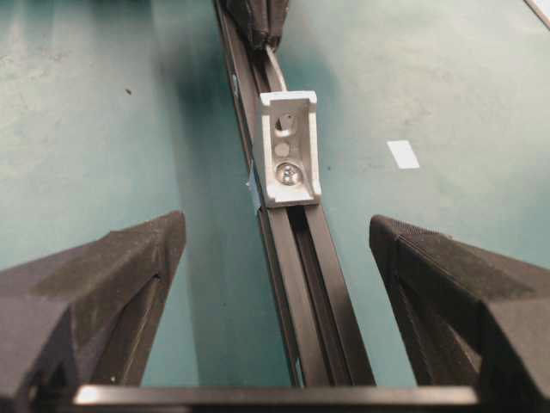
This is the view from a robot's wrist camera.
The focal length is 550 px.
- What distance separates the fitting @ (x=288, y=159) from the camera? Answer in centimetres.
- About 19.4 centimeters
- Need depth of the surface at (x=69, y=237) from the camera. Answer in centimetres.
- About 21.4 centimeters
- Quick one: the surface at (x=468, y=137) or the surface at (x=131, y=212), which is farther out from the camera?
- The surface at (x=468, y=137)
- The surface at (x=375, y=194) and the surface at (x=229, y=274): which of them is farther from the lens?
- The surface at (x=375, y=194)
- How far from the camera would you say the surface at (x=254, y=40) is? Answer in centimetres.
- About 23.0 centimeters
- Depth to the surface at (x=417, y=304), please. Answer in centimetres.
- About 13.6 centimeters
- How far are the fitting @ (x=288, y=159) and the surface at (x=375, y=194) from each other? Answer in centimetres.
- About 6.5 centimeters
